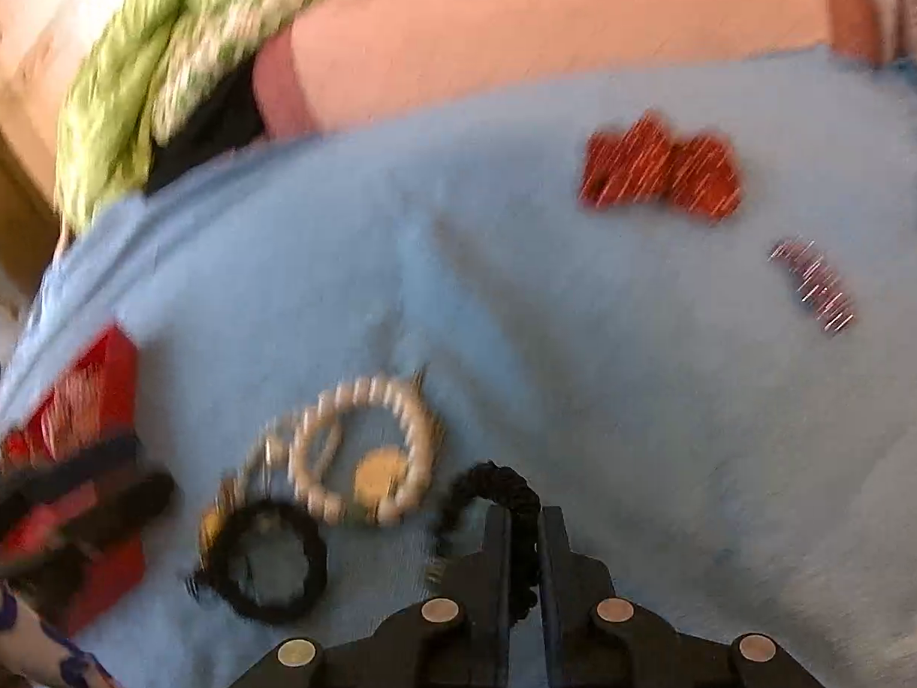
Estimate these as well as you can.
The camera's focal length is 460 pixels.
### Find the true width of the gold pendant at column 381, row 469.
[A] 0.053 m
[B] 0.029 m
[B]

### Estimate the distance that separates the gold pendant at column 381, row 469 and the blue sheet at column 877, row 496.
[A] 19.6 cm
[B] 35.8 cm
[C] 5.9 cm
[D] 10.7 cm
[A]

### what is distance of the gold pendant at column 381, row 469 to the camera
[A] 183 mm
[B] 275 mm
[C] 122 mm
[A]

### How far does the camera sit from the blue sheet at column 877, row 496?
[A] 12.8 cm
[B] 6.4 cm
[A]

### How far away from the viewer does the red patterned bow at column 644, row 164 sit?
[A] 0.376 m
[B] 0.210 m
[B]

